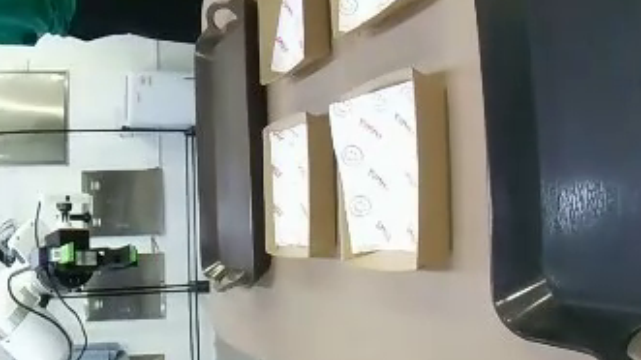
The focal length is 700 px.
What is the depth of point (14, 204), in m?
4.019
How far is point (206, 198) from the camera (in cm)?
114.5
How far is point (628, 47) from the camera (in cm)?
29.8
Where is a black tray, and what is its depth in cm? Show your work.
Position in the image: (231, 101)
Endpoints: (228, 1), (235, 285)
Size in the image = √((235 − 228)² + (285 − 1)²) = 284 px
Real size ≈ 39.8 cm
Depth = focal length × real size ÷ size in the image = 700 × 39.8 ÷ 284 = 98.1 cm
